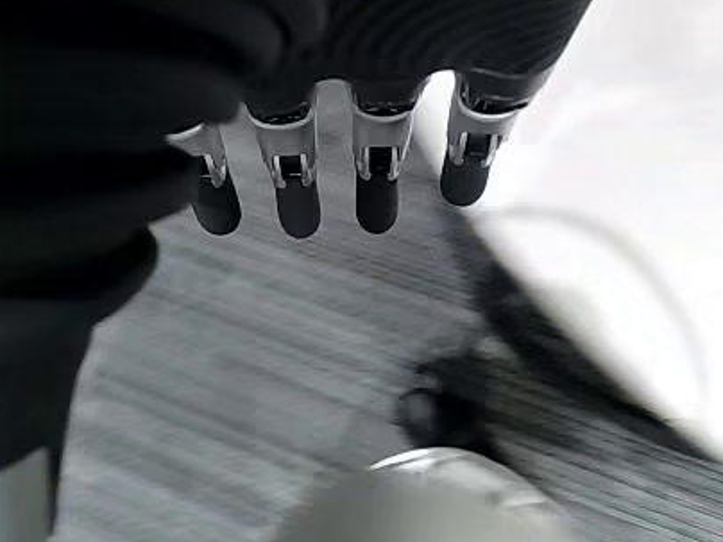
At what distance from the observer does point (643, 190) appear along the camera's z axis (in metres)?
0.254

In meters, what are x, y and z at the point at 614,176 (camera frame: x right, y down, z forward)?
(0.112, -0.042, 0.255)

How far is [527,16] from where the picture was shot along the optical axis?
8.9 cm

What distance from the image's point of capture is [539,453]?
622 millimetres

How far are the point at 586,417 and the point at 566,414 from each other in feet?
0.065

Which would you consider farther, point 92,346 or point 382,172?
point 92,346

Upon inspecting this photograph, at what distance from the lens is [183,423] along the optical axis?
677 mm

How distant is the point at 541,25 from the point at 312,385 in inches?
23.43

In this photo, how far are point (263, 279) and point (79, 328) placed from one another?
0.600m

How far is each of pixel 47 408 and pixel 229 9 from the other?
0.050 meters

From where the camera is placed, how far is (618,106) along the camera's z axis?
253 millimetres

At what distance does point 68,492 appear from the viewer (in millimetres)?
701

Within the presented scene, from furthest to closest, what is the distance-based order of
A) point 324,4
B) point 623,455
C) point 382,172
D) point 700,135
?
1. point 623,455
2. point 700,135
3. point 382,172
4. point 324,4

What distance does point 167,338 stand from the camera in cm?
67.6

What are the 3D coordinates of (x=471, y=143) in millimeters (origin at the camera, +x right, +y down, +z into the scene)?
(30, -35, 154)

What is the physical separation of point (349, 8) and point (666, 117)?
8.70 inches

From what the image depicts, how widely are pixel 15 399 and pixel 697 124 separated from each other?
0.902ft

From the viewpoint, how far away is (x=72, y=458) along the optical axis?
0.698 m

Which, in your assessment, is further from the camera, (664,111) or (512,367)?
(512,367)

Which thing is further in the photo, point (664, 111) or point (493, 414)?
point (493, 414)

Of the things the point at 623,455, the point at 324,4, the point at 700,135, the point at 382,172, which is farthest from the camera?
the point at 623,455

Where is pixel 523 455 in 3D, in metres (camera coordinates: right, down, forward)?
(0.175, 0.199, 0.624)

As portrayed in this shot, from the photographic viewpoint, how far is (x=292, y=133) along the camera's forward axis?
14.5 cm
